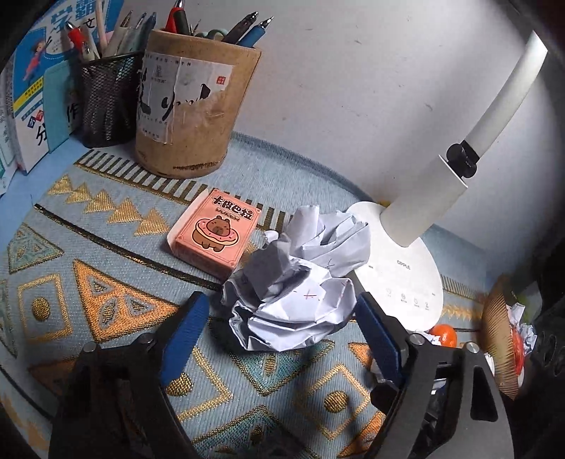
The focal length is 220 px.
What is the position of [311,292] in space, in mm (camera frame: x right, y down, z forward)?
(14, 25, 94)

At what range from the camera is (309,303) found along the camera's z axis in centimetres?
9.3

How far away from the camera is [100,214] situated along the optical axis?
0.120m

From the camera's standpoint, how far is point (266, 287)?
0.092 metres

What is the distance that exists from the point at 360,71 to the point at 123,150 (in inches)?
9.84

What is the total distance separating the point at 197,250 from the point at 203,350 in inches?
2.23

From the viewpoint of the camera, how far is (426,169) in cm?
16.9

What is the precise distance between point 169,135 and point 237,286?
0.402ft

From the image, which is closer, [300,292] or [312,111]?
[300,292]

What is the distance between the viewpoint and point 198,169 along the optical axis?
17.2 centimetres

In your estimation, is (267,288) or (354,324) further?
(354,324)

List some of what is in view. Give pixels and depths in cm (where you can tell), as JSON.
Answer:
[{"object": "black mesh cup", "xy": [106, 102]}, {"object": "large crumpled white paper wad", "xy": [293, 282], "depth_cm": 9.3}, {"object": "flat pink card box", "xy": [215, 232], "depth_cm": 12.8}, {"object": "tan cylindrical holder", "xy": [190, 112], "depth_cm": 12.6}]

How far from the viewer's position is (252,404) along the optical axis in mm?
92

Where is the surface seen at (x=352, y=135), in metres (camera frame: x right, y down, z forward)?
(0.081, -0.111, 0.213)

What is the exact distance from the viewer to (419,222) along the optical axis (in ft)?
0.622

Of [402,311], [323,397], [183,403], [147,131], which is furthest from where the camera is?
[402,311]

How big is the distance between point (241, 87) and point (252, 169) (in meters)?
0.093

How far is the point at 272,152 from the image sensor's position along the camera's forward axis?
23.6 cm
